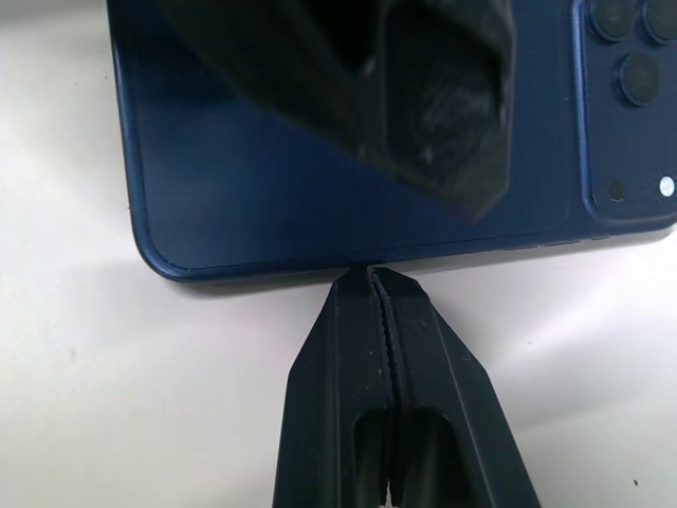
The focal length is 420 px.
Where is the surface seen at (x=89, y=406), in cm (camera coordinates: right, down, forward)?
(-5.4, 3.4, 9.1)

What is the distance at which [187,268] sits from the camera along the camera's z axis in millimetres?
87

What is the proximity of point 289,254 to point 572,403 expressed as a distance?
0.290 feet

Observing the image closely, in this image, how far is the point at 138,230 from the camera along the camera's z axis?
8.8cm

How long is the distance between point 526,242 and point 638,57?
0.06 metres

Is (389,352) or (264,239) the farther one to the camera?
(264,239)

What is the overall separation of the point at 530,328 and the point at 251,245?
8.1cm

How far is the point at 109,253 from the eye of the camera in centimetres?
9.3

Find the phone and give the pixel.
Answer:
[317,137]

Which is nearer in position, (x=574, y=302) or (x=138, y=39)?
(x=138, y=39)

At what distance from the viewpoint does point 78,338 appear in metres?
0.09

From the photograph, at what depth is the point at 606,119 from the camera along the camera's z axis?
0.370 ft

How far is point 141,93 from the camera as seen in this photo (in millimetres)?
83

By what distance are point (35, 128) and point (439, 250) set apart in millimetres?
96

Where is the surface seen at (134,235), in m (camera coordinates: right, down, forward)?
(-0.042, -0.004, 0.089)

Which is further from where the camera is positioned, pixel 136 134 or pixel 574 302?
pixel 574 302

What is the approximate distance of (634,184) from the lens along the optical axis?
116 millimetres

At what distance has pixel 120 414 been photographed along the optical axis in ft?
0.30
